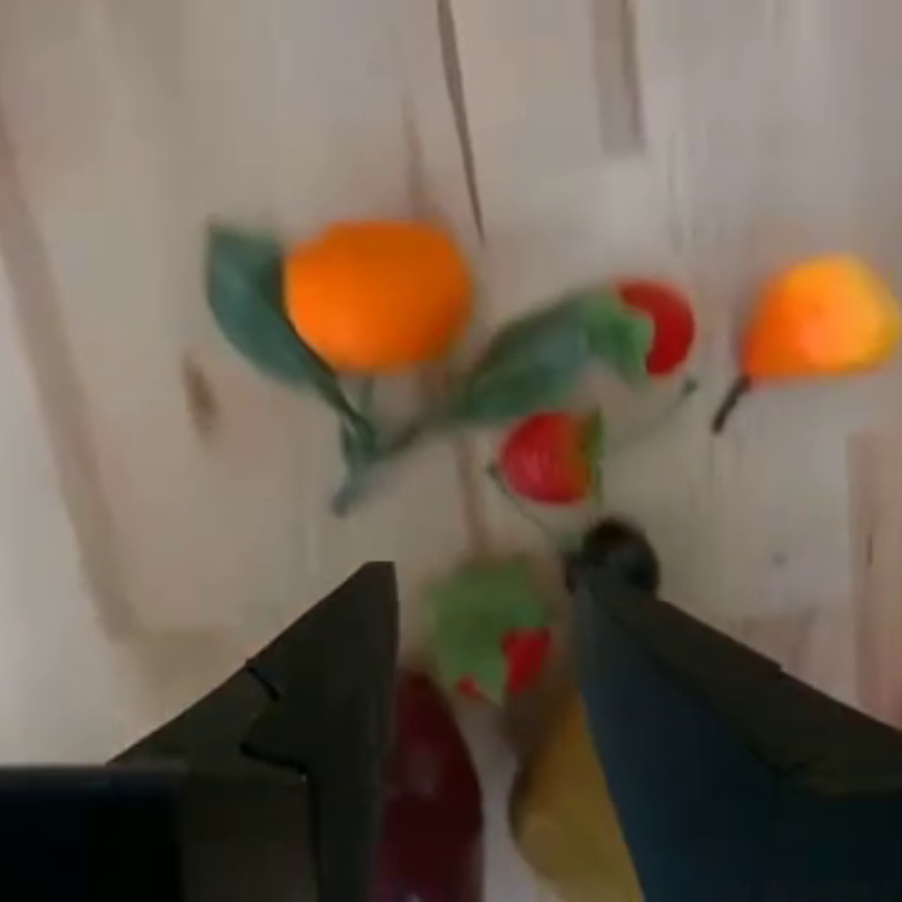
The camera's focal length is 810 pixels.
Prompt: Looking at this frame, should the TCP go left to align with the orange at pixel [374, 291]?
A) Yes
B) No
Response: A) Yes

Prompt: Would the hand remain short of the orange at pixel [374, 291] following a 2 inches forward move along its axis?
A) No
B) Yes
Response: B) Yes

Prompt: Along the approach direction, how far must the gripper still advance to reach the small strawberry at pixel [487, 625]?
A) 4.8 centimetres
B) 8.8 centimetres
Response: B) 8.8 centimetres

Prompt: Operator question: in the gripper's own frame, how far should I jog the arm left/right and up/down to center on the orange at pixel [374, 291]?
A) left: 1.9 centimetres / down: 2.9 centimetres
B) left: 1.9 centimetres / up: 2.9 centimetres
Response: B) left: 1.9 centimetres / up: 2.9 centimetres

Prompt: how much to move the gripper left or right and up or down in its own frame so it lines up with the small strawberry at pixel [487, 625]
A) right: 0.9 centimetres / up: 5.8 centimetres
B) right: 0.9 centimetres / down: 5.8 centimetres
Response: B) right: 0.9 centimetres / down: 5.8 centimetres

